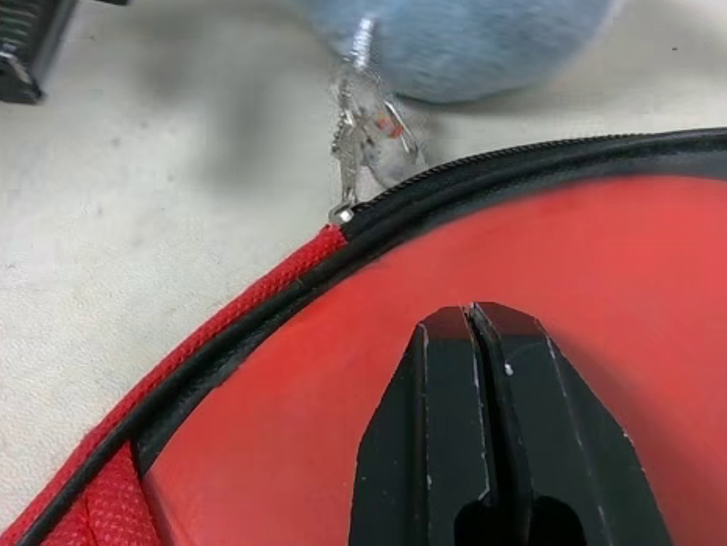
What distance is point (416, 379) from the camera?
0.253 feet

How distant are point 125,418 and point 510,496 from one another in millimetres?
68

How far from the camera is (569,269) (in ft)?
0.366

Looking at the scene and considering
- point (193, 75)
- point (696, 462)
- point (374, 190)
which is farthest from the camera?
point (193, 75)

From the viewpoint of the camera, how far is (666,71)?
0.548 ft

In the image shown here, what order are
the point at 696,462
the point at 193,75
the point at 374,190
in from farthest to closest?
the point at 193,75, the point at 374,190, the point at 696,462

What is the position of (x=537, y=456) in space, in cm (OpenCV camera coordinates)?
(1.8, 1.9, 6.4)

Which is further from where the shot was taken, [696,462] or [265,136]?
[265,136]

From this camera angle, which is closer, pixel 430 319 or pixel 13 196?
pixel 430 319

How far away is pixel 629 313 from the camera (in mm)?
105

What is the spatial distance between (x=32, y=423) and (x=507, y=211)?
106 millimetres

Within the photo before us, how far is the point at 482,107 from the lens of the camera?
0.539 ft

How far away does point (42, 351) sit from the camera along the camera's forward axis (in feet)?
0.461

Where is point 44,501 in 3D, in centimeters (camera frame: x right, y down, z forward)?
(-5.2, 3.7, 10.4)

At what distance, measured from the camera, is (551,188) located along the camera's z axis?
0.121 metres

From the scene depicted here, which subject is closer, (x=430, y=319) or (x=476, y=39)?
(x=430, y=319)

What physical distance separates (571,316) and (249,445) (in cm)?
5.9

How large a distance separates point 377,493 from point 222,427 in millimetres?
48

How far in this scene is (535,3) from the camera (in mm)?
124

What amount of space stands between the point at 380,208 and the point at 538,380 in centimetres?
5.3

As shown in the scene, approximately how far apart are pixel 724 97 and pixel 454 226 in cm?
9.8

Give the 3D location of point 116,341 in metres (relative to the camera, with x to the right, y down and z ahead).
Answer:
(-0.054, 0.015, 0.139)

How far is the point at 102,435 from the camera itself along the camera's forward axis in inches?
4.15
